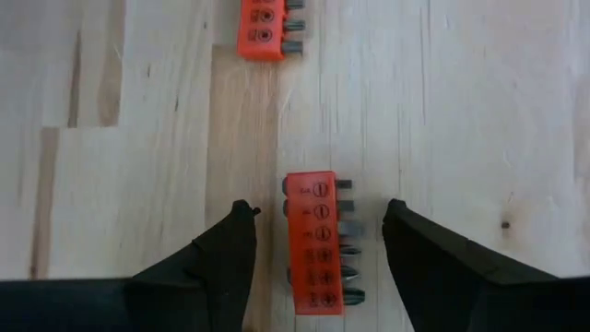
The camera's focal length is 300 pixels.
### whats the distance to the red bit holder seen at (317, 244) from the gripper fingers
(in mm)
12

